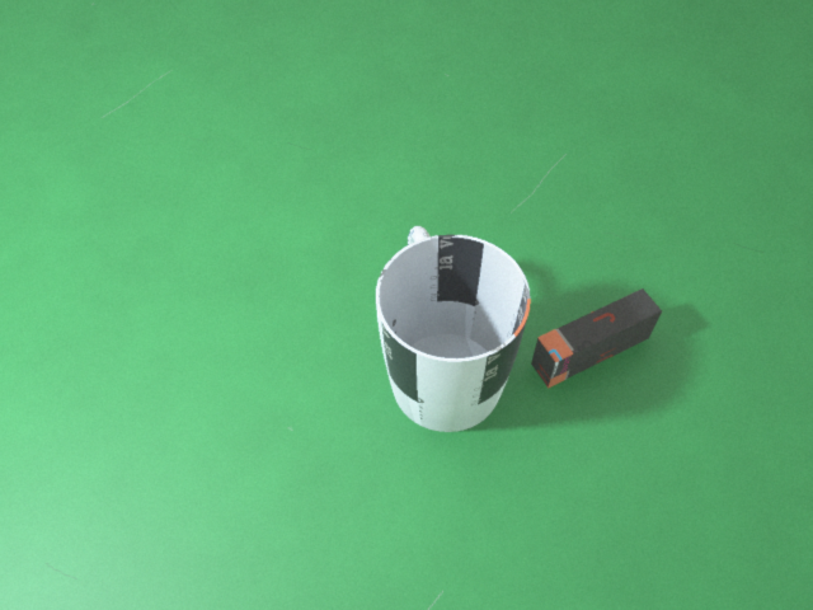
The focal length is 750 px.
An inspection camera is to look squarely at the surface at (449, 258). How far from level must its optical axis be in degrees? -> 2 degrees
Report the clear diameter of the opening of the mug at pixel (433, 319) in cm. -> 8.3 cm
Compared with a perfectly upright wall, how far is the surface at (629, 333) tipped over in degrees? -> 1 degree
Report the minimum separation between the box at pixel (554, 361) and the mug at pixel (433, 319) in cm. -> 1.9 cm
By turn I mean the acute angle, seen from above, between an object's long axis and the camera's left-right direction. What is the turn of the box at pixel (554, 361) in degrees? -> 27 degrees
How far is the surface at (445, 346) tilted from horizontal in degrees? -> 0 degrees
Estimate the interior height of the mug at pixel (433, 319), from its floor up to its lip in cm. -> 9.9 cm
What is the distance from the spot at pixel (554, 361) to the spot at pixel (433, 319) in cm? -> 8.7 cm
